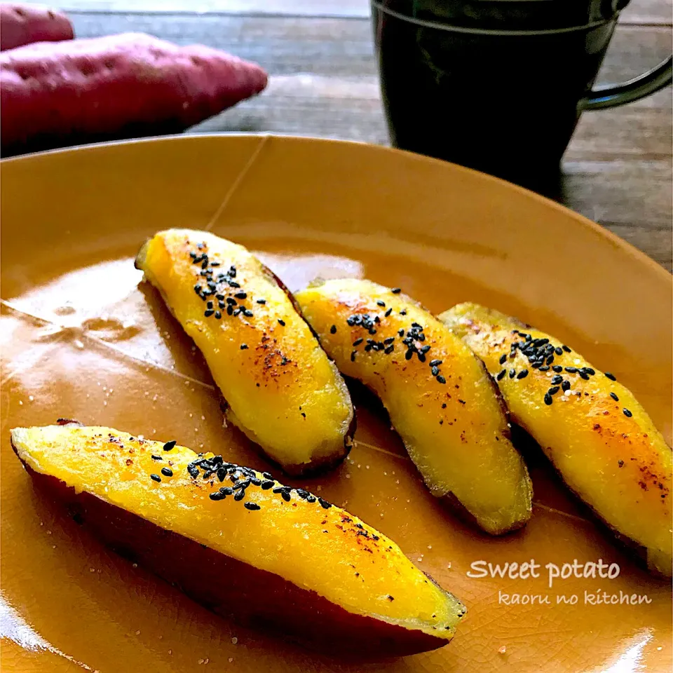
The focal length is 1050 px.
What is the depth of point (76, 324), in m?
0.34
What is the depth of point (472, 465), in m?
0.29
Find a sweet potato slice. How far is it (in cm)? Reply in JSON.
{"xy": [242, 540], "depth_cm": 25.9}
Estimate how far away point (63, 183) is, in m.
0.37
